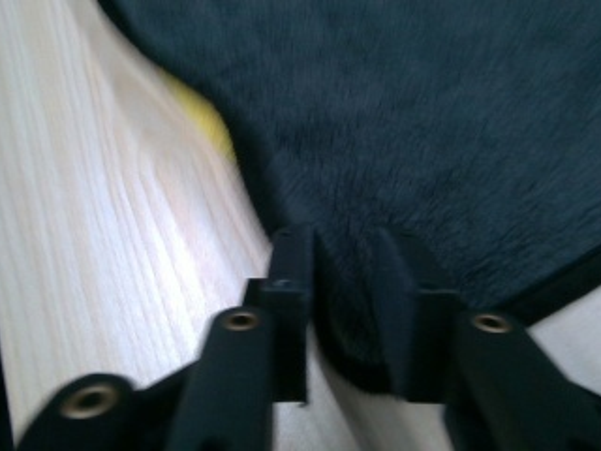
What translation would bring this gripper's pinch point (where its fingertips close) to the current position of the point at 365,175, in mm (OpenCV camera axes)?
(9, -21, 4)

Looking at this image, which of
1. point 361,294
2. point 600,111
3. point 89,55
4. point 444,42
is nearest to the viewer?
point 361,294

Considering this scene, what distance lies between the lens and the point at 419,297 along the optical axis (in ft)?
0.23

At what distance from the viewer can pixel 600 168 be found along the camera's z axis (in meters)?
0.12

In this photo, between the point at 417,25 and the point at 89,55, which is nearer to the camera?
the point at 417,25

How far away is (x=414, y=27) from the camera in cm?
16.2

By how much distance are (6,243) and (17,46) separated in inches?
4.49

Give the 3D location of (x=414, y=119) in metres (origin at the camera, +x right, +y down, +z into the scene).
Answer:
(0.036, -0.033, 0.128)

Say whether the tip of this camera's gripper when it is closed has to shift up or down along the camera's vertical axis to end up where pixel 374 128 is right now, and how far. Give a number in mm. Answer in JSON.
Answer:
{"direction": "up", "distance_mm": 37}

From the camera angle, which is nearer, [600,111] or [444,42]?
[600,111]

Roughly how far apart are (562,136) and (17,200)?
18.6cm

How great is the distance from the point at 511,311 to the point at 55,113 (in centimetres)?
18.6

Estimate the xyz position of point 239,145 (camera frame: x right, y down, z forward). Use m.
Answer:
(-0.022, -0.029, 0.149)

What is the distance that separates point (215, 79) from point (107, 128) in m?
0.05

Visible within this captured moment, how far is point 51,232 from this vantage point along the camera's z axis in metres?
0.14

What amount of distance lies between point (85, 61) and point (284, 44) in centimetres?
9.4

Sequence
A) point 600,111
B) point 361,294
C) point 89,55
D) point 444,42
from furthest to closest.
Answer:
point 89,55, point 444,42, point 600,111, point 361,294

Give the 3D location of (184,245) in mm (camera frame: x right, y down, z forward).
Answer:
(-38, 7, 135)

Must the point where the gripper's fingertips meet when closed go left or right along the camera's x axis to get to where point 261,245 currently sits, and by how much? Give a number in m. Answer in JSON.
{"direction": "left", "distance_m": 0.021}

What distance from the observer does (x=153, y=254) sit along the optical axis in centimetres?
13.6

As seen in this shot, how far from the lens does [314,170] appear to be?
0.12m

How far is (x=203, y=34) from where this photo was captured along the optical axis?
0.597 feet

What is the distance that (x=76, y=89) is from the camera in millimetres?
179

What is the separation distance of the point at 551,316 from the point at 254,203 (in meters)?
0.09

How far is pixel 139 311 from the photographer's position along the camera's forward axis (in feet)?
0.42

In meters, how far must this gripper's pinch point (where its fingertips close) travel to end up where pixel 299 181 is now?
0.02

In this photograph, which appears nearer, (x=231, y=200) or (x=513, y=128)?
(x=513, y=128)
